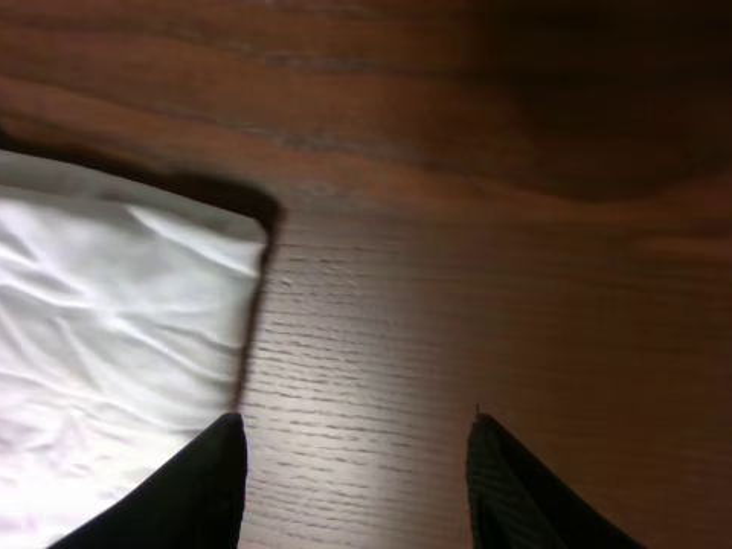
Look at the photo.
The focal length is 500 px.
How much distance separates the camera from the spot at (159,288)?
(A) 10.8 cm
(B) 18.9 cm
B
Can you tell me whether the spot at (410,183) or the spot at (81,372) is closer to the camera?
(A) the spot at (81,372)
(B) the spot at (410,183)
B
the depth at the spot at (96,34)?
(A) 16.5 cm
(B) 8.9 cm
A
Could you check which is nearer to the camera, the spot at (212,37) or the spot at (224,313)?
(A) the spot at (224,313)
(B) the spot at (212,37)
B
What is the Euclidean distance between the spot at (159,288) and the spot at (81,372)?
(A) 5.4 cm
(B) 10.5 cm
A
